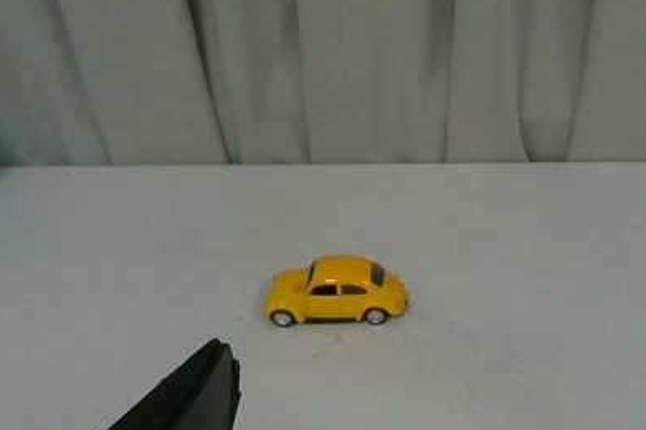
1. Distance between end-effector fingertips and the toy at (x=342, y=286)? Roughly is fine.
0.36 metres
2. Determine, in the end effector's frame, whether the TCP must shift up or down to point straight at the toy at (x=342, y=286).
down
